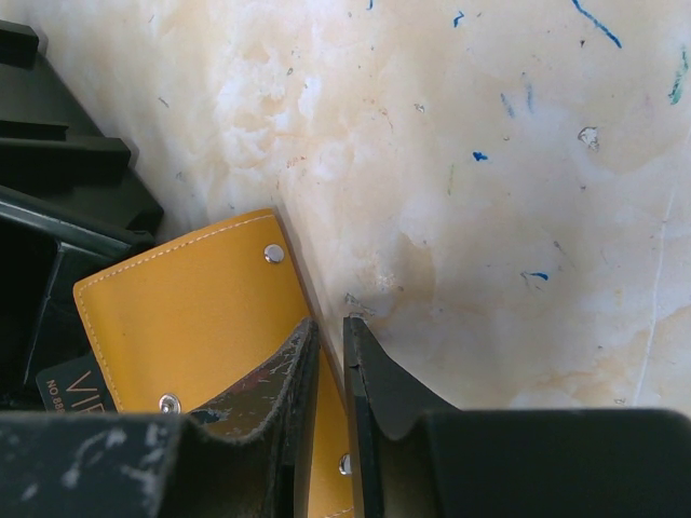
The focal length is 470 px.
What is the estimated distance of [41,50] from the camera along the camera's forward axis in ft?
0.770

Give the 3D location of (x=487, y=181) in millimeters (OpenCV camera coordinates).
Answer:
(37, -20, 122)

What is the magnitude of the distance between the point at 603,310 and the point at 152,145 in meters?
0.177

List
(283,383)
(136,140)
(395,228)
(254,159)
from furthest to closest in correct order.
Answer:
(136,140), (254,159), (395,228), (283,383)

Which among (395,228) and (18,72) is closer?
(395,228)

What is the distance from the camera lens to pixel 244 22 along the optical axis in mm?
159

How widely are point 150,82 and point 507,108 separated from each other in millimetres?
146

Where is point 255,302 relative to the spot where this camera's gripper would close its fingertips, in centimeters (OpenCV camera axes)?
(-2.6, -0.7, 0.4)

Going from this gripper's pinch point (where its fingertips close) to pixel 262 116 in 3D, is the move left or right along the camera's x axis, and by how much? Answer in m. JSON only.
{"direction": "left", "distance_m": 0.025}

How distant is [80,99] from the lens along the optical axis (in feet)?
0.728

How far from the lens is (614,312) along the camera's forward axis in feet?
0.361

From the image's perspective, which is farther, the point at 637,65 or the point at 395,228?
the point at 395,228

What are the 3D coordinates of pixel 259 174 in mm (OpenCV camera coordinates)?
(-30, -30, 166)

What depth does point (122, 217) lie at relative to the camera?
0.175 meters

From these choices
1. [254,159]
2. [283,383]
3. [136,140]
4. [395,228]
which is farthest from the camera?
[136,140]

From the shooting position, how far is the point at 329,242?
0.153 meters

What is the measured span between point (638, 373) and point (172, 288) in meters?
0.136

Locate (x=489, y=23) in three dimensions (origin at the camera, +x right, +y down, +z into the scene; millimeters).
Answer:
(36, -59, 116)

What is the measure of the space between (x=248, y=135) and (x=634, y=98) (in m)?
0.117

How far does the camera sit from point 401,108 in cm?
13.2

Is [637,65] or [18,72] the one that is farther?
[18,72]

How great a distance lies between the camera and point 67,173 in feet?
0.580

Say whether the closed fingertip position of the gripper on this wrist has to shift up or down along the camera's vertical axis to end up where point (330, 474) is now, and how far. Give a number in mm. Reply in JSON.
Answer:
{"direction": "down", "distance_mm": 49}

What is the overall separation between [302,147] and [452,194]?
5.4cm

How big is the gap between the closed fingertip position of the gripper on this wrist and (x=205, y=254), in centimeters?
4.8

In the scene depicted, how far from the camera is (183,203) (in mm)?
191

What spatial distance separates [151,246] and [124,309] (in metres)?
0.025
